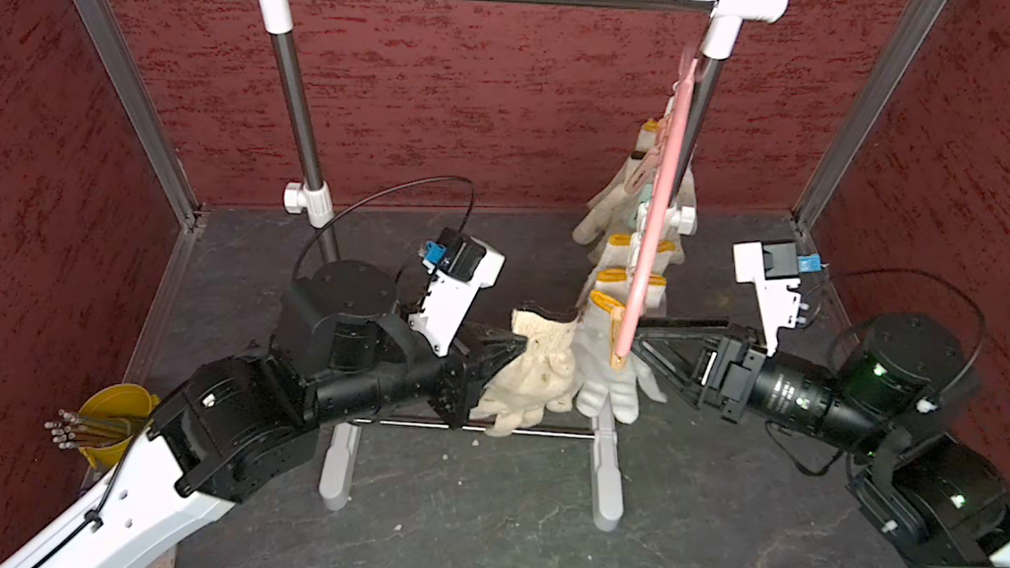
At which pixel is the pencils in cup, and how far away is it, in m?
(69, 430), 0.754 m
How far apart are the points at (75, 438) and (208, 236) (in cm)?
52.2
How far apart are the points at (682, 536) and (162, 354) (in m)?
0.826
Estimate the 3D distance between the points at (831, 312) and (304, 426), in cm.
103.4
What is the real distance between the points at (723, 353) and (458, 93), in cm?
69.8
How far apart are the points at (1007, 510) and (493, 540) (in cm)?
56.8
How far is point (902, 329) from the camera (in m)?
0.446
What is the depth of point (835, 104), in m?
1.081
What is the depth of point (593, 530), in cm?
85.9
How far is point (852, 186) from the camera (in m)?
1.133
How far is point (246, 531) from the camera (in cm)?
85.8
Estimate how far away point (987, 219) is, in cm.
84.1
